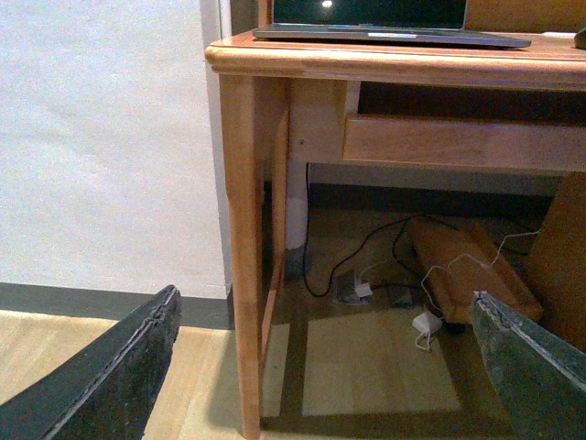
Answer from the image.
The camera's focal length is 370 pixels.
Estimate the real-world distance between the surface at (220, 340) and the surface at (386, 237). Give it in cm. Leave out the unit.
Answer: 75.9
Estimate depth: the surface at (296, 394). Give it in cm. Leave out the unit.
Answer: 84.2
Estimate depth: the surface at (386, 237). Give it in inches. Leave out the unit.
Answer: 55.9
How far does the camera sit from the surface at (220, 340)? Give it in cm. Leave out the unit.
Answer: 97.5
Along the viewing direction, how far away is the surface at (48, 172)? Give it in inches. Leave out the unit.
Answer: 30.7
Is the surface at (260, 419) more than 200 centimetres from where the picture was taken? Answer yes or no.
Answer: no
